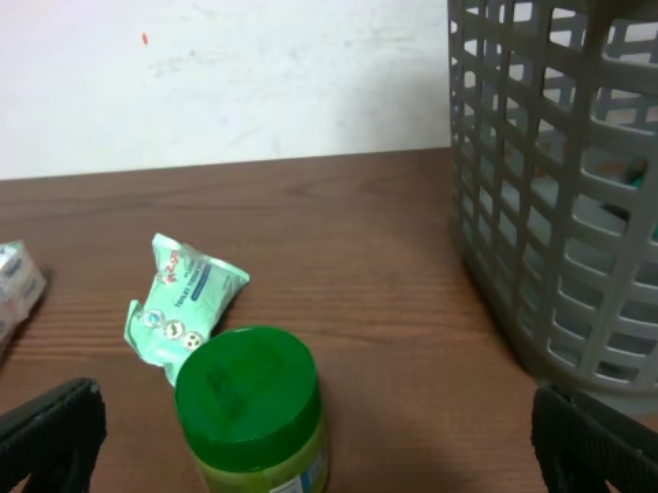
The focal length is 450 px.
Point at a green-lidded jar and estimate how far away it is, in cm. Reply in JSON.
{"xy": [247, 385], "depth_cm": 20.3}
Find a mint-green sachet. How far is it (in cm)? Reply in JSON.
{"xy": [198, 282], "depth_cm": 33.8}
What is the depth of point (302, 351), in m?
0.22
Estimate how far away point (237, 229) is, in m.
0.48
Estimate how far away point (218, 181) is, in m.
0.58
